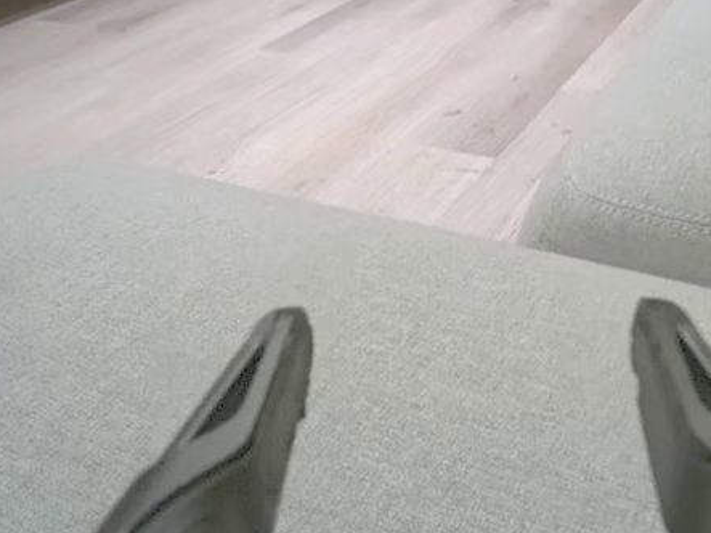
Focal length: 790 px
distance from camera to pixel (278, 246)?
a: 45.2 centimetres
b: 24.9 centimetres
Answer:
a
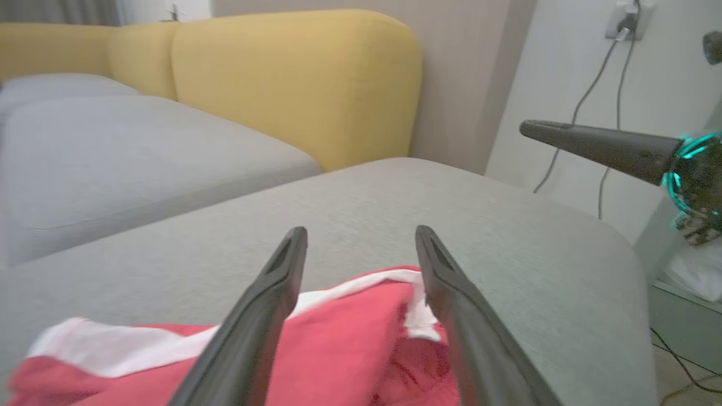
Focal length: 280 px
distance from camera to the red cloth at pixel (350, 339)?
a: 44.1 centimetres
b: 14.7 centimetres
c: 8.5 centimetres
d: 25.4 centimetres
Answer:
b
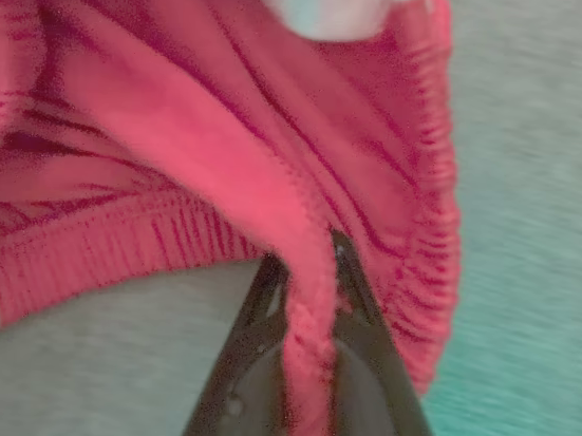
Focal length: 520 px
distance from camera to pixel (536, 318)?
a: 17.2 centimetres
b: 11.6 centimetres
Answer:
b
